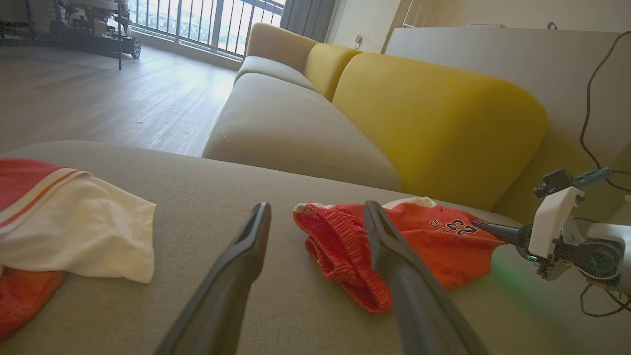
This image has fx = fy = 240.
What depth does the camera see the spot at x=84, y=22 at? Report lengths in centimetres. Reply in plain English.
The spot at x=84, y=22 has a depth from the camera of 204.7 centimetres.
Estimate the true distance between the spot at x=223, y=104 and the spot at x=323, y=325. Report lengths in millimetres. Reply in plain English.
The spot at x=223, y=104 and the spot at x=323, y=325 are 2067 millimetres apart.
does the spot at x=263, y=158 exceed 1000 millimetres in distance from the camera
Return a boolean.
False
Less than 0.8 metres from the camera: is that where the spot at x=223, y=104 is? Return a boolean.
False
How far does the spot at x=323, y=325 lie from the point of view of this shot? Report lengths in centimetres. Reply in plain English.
The spot at x=323, y=325 lies at roughly 20.3 centimetres from the camera.
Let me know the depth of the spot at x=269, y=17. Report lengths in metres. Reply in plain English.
The spot at x=269, y=17 is at a depth of 3.326 metres.
